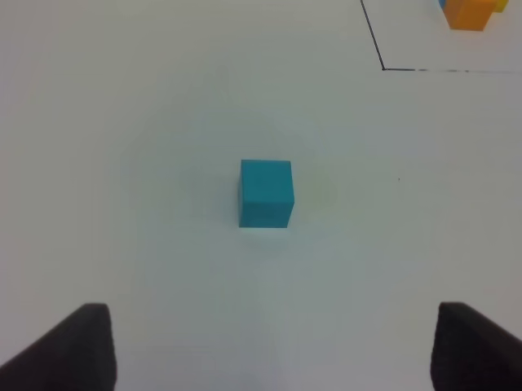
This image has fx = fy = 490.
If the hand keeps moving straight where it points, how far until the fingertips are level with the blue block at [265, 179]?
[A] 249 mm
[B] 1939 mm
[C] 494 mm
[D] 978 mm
A
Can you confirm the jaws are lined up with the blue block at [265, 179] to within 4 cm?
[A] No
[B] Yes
A
